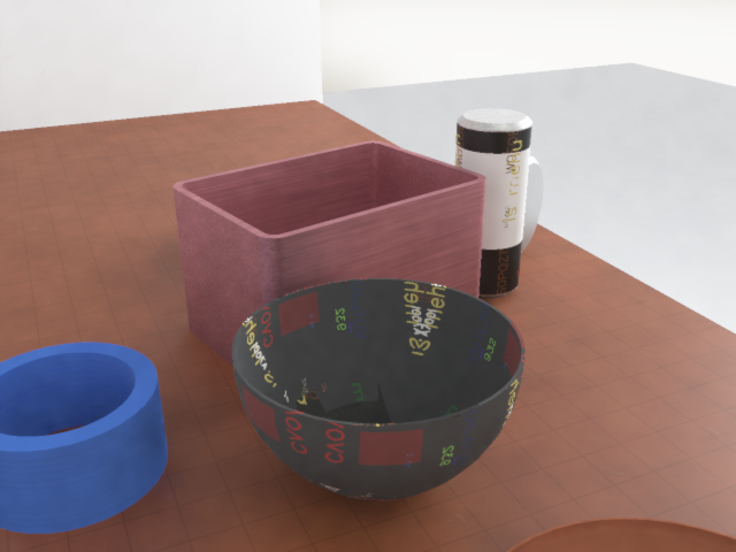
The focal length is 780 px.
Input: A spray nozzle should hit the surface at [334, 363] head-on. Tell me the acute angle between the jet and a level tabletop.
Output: About 35°.
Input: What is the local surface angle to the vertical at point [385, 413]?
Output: About 50°.
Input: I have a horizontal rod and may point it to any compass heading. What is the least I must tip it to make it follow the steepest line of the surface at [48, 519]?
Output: About 90°.
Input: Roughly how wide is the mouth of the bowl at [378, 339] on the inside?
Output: About 5 inches.
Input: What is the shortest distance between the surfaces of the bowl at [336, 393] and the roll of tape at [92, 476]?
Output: About 2 inches.
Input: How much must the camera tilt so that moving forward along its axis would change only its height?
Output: About 65°.
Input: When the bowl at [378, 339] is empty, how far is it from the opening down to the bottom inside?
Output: About 3 inches.
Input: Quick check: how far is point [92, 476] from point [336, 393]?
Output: About 5 inches.
